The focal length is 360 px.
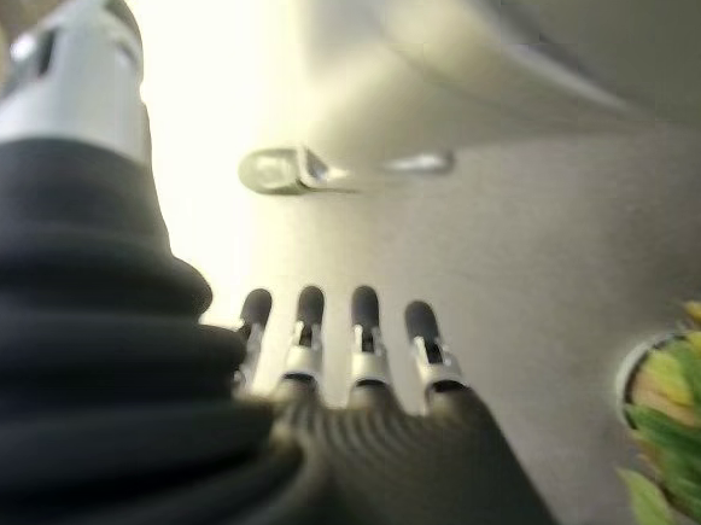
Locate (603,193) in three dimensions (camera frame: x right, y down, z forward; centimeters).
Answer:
(38.9, -10.7, 59.6)

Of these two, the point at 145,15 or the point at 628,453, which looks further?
the point at 628,453

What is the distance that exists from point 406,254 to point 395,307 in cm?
8.8

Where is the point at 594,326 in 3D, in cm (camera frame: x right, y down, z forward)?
(40.0, 10.4, 63.8)

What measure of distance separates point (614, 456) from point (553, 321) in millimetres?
290

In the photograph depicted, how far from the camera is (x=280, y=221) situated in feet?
1.759

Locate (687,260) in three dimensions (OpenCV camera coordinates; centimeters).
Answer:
(54.1, -0.4, 63.0)

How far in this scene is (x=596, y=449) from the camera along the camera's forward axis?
684 mm

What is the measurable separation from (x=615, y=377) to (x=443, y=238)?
39.1 cm

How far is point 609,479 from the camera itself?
2.270ft

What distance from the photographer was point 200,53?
0.474 meters

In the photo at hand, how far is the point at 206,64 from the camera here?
0.478m

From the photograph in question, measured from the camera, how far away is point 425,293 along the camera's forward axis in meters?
0.593

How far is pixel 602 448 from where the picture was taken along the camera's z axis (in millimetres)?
684

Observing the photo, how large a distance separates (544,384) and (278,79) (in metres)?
0.651

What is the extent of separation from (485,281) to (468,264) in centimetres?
4.0

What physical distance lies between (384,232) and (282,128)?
0.707 ft

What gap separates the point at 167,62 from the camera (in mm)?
467

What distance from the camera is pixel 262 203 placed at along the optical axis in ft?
1.730

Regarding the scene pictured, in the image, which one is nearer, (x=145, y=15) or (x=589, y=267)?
(x=145, y=15)
